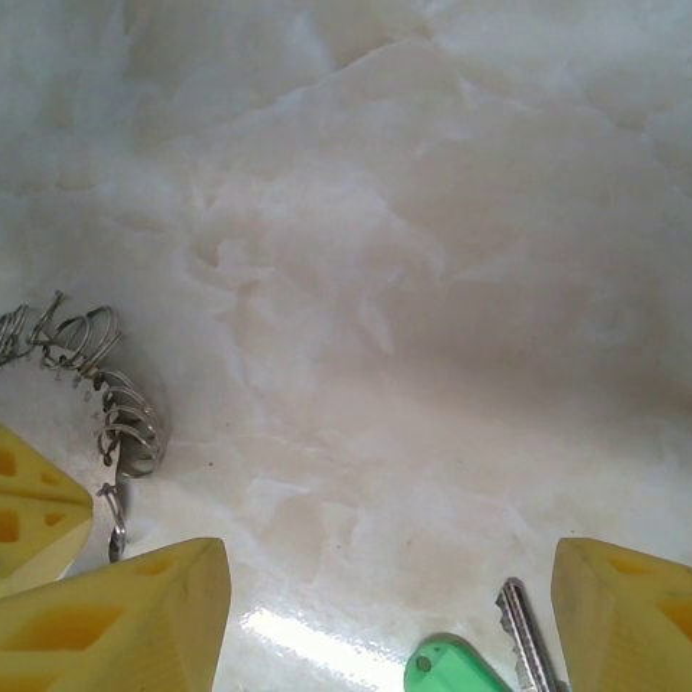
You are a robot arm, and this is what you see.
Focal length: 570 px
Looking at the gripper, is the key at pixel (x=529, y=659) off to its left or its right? right
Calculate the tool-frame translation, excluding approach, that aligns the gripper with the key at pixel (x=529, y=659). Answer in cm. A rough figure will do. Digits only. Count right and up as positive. 4, -6
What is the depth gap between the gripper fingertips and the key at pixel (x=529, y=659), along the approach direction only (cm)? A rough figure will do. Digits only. 3
